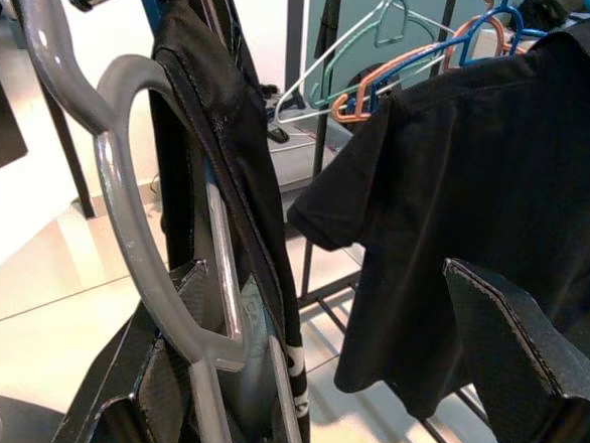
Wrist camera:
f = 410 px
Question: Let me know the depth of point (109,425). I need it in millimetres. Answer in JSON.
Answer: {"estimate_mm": 65}

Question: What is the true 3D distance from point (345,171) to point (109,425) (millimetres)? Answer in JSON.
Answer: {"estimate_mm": 402}

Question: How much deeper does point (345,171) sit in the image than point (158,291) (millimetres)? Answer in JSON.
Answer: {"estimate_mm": 373}

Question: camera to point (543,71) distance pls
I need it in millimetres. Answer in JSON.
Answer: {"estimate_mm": 380}

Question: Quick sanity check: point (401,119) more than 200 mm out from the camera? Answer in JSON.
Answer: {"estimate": true}

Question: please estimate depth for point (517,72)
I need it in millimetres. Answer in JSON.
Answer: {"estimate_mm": 384}

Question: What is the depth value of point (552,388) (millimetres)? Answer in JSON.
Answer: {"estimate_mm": 68}

